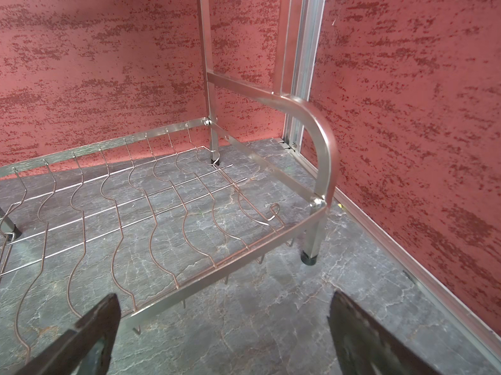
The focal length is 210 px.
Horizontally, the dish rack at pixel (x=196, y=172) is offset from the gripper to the left.
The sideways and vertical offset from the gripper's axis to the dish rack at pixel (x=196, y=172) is 4.1 cm left and 6.8 cm down.
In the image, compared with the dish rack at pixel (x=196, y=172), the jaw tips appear lower.
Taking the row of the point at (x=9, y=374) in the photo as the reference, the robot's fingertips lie above it.
